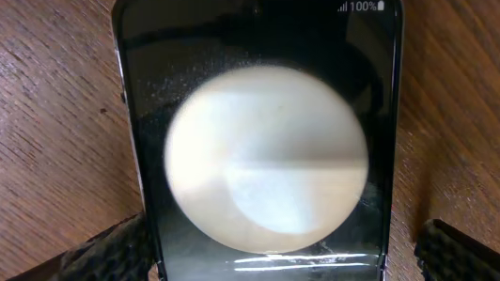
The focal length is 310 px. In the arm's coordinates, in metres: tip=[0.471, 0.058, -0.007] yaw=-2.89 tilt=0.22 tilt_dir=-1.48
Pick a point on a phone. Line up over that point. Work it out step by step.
Phone: at (291, 41)
Going straight down, the gripper lands at: (290, 233)
Gap right in the picture ≈ 0.000 m
Gap up in the picture ≈ 0.057 m
Picture right, in the arm's axes = (cos(yaw), sin(yaw)) = (cos(-2.89), sin(-2.89)) = (-0.969, -0.249)
Picture up, in the arm's axes = (-sin(yaw), cos(yaw)) = (0.249, -0.969)
Move = gap right × picture right + gap up × picture up = 0.000 × (-0.969, -0.249) + 0.057 × (0.249, -0.969) = (0.014, -0.055) m
Goal = tip + move = (0.471, 0.058) + (0.014, -0.055) = (0.485, 0.003) m
Length of the move = √(0.014² + (-0.055)²) = 0.057 m
Lined up already (within 0.02 m)? 0.057 ≥ 0.02, so no
